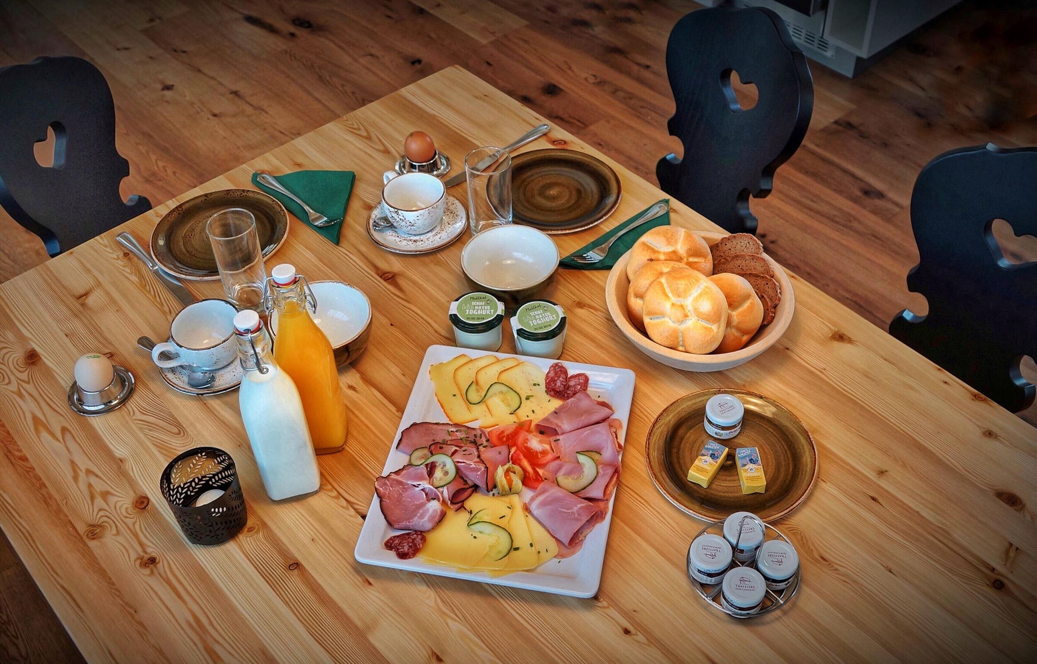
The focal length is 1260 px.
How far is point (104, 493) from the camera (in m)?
1.490
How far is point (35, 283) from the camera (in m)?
1.742
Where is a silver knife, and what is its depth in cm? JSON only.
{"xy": [507, 148], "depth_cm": 192.6}
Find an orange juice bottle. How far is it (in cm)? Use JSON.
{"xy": [308, 361], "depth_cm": 143.0}
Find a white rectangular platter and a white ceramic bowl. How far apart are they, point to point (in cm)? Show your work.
White rectangular platter: pixel (548, 572), depth ≈ 139.2 cm
White ceramic bowl: pixel (694, 359), depth ≈ 155.1 cm
Difference across the image ≈ 29.5 cm
Depth difference = 155.1 − 139.2 = 15.9 cm
Distance = √(difference across the image² + depth difference²) = √(29.5² + 15.9²) = 33.5 cm
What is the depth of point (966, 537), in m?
1.413
